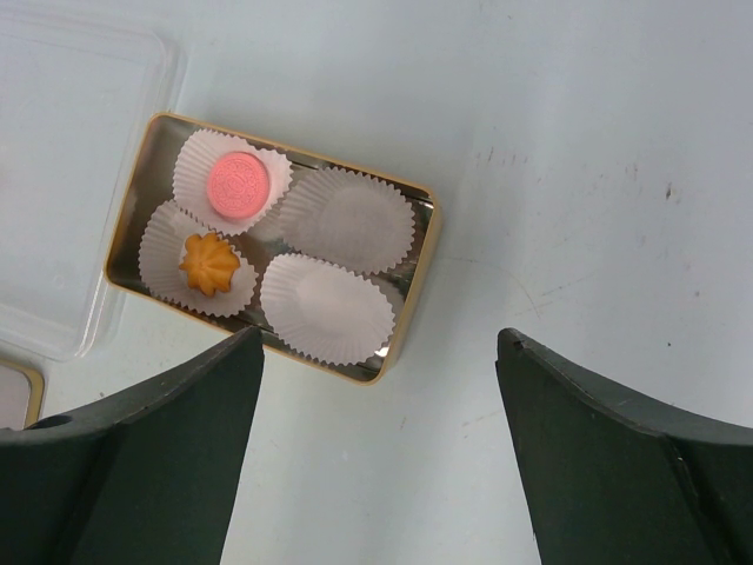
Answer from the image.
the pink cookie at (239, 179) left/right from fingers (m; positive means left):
+0.090
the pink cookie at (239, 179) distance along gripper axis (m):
0.157
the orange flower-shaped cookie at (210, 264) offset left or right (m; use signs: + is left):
+0.113
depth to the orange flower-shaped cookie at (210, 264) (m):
0.306
